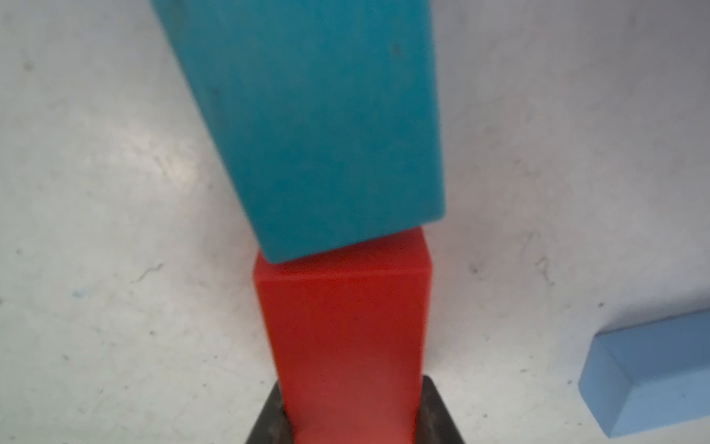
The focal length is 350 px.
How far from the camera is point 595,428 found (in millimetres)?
139

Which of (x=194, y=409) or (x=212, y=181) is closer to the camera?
(x=212, y=181)

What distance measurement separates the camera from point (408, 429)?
0.279 ft

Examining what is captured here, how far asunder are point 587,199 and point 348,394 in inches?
2.46

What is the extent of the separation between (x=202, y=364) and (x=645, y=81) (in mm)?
108

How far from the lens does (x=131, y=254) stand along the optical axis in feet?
0.222

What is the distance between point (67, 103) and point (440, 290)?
0.258ft

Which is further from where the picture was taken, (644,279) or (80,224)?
(644,279)

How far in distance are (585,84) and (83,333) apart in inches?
4.36

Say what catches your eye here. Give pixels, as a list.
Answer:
- red block [345,312]

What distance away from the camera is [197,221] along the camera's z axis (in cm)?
6.5

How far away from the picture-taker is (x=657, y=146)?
6.9 centimetres

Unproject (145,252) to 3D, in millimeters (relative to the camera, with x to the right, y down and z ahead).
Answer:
(-41, 5, 68)

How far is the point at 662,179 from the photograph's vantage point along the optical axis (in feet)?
0.244

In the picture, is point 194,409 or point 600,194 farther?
point 194,409

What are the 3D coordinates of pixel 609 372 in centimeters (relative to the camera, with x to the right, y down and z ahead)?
(7.0, 3.8, 10.2)

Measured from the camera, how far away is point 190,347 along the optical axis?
0.085m

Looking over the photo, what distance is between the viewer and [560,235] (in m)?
0.080
